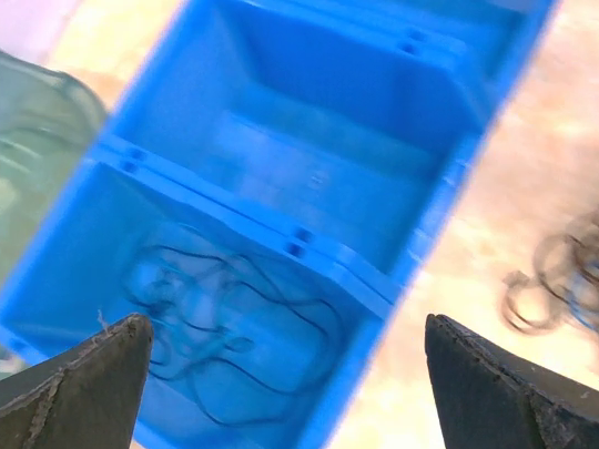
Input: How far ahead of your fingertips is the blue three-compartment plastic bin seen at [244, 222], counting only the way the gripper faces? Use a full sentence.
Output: The along-axis distance from the fingertips to the blue three-compartment plastic bin seen at [244, 222] works out to 5.3 inches.
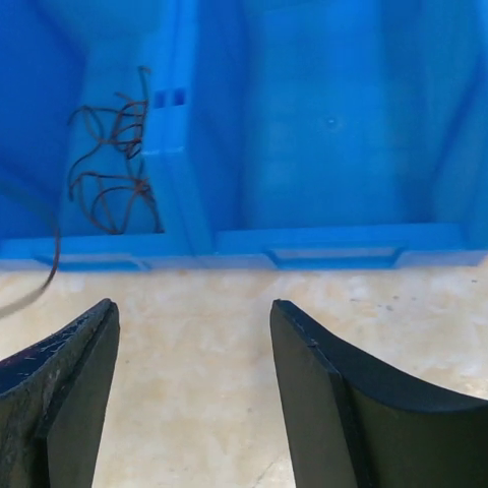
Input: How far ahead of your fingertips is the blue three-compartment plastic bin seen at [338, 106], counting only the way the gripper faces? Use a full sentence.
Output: The along-axis distance from the fingertips to the blue three-compartment plastic bin seen at [338, 106] works out to 7.9 inches.
